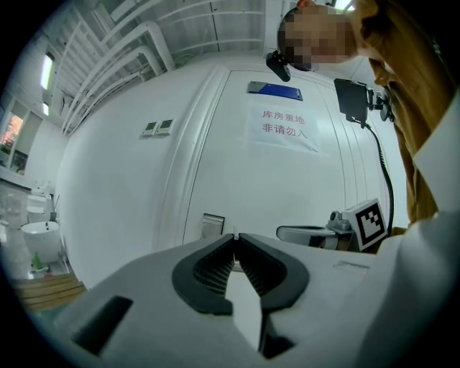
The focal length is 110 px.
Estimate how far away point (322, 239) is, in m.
0.141
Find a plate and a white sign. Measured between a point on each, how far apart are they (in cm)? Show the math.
Plate: at (212, 225), depth ~ 32.6 cm
White sign: at (284, 127), depth ~ 38.9 cm
Difference across the image ~ 45.4 cm
Depth difference = 38.9 - 32.6 = 6.3 cm
Straight-line distance = sqrt(difference across the image**2 + depth difference**2) = sqrt(45.4**2 + 6.3**2) = 45.8 cm
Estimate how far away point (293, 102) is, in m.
0.420
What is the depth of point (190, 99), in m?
0.469
